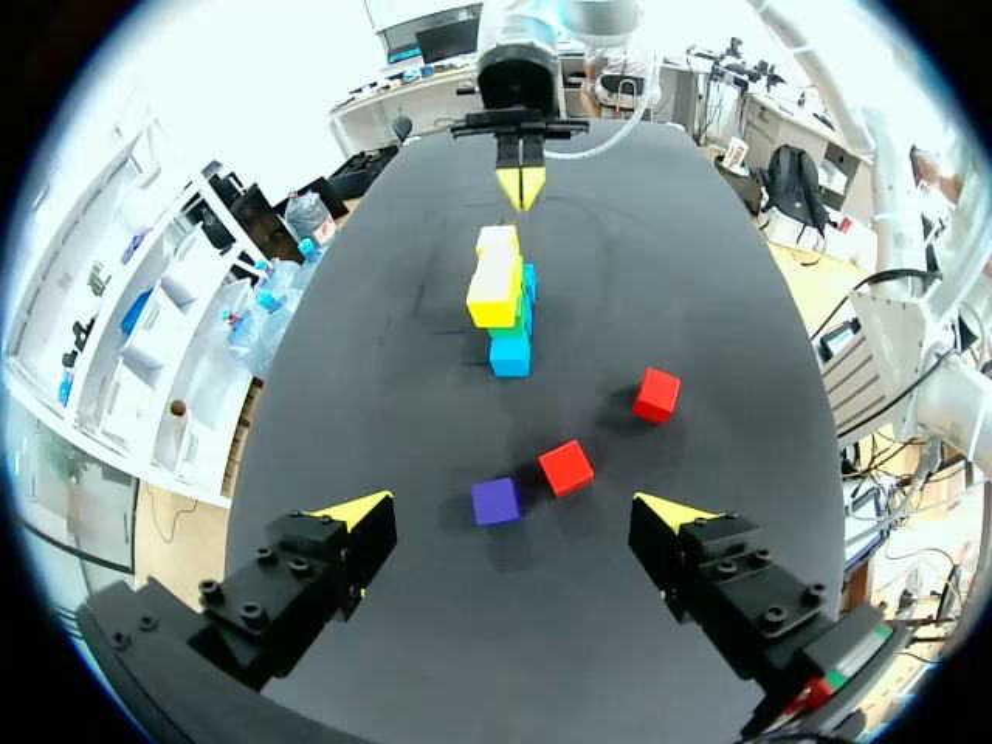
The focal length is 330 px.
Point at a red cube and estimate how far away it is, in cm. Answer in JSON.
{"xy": [659, 386], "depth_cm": 23.9}
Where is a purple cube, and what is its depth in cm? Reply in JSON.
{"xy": [493, 496], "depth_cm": 22.1}
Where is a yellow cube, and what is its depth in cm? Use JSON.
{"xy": [501, 239], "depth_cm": 25.4}
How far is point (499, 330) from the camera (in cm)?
26.8
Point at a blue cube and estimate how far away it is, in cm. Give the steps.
Location: (512, 349)
Edge pixels: (490, 356), (530, 356)
Apparent span = 530 - 490 = 40 px
Actual span ≈ 3.4 cm
Depth = focal length × actual span / apparent span = 330 × 3.4 / 40 = 28.1 cm
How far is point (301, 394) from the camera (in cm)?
32.8
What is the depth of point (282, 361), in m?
0.359
